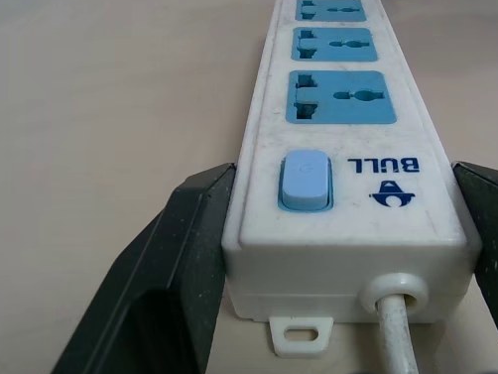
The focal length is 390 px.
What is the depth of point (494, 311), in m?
0.08
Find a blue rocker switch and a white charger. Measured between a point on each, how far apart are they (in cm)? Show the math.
Blue rocker switch: pixel (307, 179), depth ≈ 8.9 cm
White charger: pixel (350, 228), depth ≈ 8.2 cm
Difference across the image ≈ 1.3 cm
Depth difference = 8.9 - 8.2 = 0.7 cm
Total distance = √(difference across the image² + depth difference²) = √(1.3² + 0.7²) = 1.5 cm
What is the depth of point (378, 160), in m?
0.10
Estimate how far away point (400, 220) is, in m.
0.08
